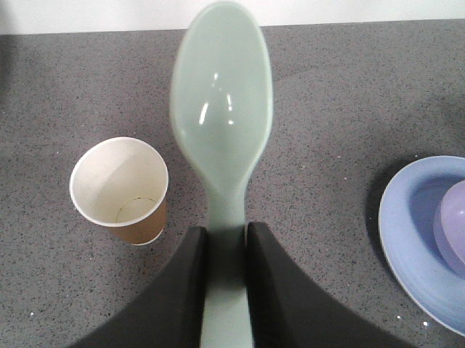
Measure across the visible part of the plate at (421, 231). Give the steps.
Physical size ~ 18.6 cm
Edge pixels: (421, 159), (421, 307)
Size in pixels = 307 - 159 = 148 px
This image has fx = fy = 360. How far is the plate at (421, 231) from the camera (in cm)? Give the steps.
Distance = focal length * physical size / size in pixels = 360 * 18.6 / 148 = 45.2 cm
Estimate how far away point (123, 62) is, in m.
0.56
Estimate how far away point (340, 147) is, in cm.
51.2
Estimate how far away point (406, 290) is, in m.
0.40
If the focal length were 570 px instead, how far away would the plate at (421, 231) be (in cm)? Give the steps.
Distance = focal length * physical size / size in pixels = 570 * 18.6 / 148 = 71.6 cm
